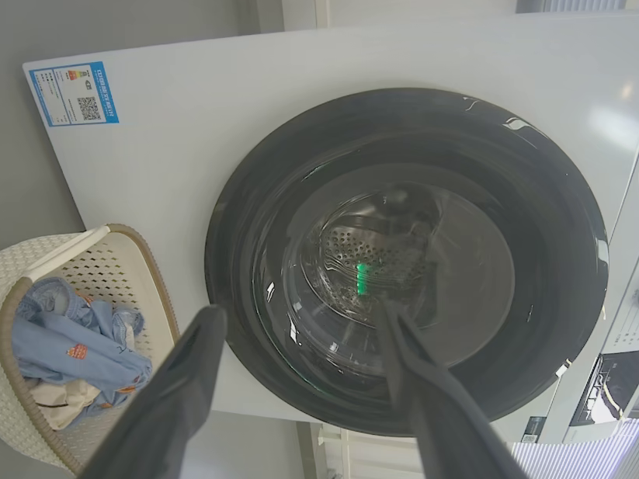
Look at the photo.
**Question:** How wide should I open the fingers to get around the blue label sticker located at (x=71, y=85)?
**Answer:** 6.5 cm

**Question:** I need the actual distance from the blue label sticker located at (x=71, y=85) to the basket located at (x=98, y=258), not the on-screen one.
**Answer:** 21.5 cm

